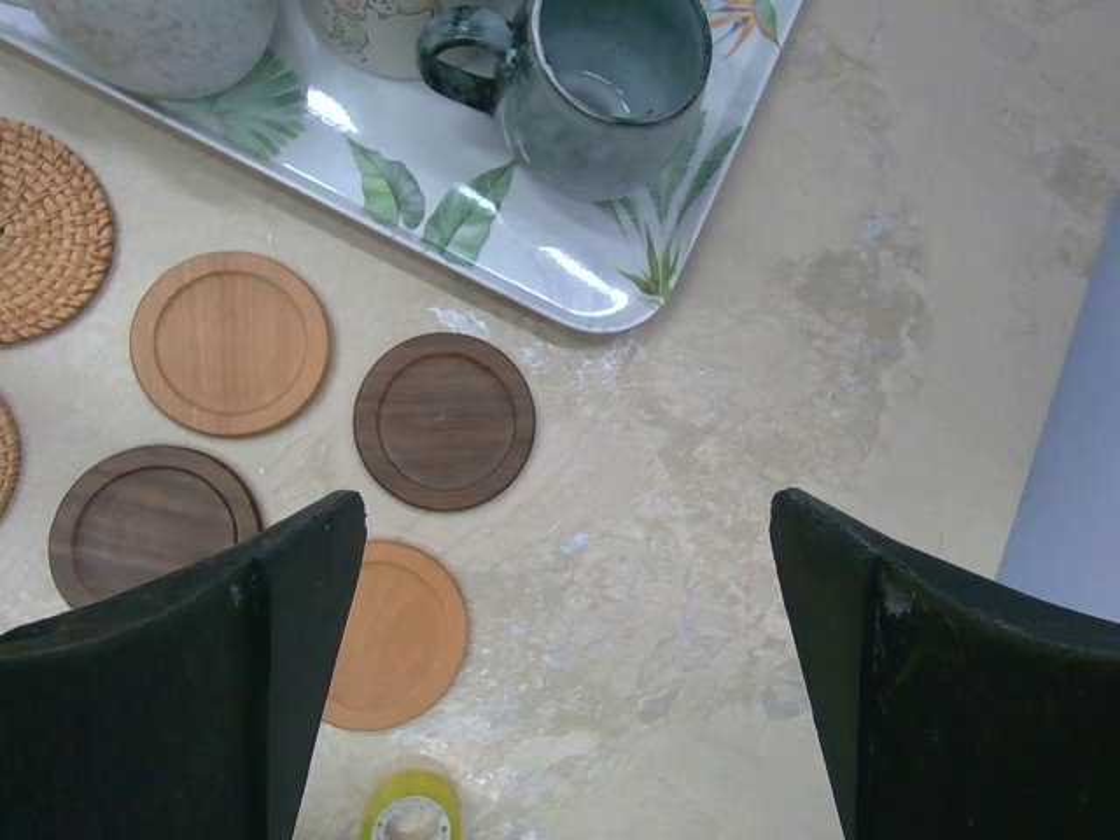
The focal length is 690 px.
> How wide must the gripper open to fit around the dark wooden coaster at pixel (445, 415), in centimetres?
Somewhere near 8.9 cm.
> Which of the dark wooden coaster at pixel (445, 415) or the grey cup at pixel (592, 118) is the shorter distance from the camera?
It looks like the grey cup is nearer.
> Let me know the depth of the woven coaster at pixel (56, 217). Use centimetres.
Somewhere near 31.7 cm.
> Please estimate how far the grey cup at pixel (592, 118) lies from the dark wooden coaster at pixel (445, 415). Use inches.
They're about 6.1 in apart.
